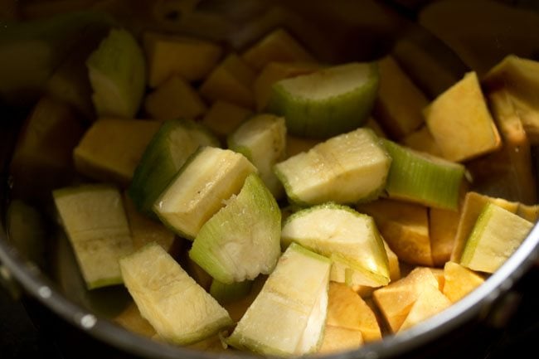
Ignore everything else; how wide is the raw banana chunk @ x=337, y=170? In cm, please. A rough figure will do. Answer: About 2 cm, judging by the image.
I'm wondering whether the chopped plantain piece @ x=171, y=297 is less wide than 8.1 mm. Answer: No.
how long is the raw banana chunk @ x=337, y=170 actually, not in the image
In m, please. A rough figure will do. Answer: close to 0.04 m
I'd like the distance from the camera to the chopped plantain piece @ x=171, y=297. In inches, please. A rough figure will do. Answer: About 13 in from the camera.
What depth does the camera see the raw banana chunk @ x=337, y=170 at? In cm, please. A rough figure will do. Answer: Looks like 35 cm.
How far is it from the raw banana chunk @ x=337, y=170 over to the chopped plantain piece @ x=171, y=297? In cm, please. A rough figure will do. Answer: About 7 cm.
